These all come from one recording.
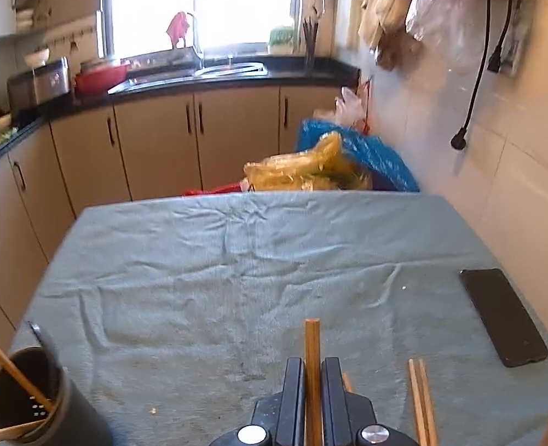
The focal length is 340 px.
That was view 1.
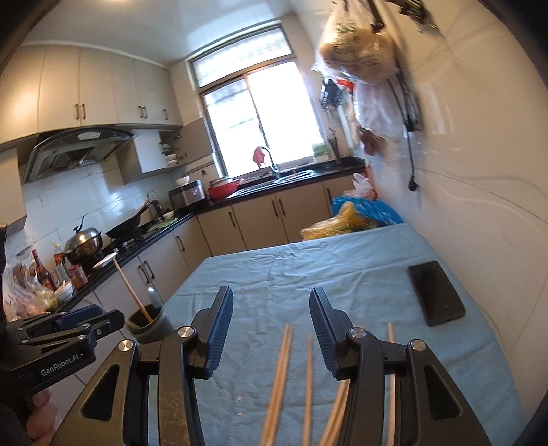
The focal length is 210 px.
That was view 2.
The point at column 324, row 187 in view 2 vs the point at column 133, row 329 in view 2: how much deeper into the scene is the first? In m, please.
1.19m
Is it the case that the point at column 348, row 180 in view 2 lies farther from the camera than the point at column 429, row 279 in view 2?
yes
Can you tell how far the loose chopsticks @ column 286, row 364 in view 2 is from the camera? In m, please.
0.27m
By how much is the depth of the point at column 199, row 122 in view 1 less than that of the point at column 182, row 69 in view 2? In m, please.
0.27m
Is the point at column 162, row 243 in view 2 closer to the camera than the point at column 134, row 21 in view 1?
yes
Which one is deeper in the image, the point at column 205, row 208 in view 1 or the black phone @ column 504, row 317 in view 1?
the point at column 205, row 208 in view 1
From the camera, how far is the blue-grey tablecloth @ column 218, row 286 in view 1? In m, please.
0.41m
